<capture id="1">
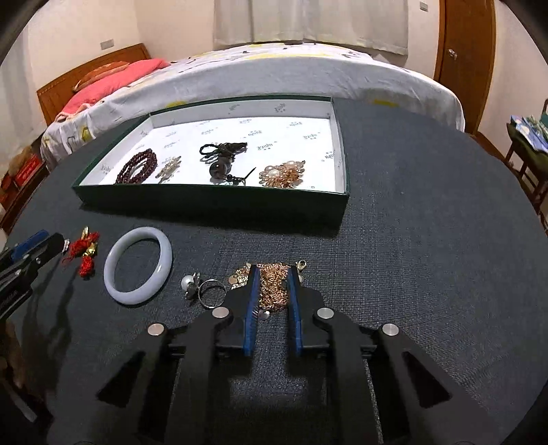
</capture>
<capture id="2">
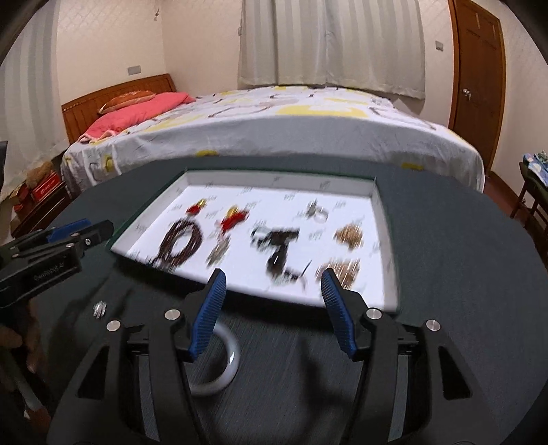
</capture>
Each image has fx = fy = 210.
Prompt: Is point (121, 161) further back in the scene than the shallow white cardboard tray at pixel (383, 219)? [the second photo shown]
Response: Yes

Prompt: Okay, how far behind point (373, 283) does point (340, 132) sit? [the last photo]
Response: 28.3cm

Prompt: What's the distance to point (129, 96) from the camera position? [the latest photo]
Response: 102.4cm

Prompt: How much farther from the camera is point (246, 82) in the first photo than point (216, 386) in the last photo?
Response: 33.3cm

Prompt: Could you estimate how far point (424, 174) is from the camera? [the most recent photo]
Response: 40.0cm

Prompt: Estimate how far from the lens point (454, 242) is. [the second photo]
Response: 21.7cm

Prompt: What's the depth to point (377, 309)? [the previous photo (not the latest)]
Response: 11.2cm

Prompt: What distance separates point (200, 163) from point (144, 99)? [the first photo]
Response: 55.2cm

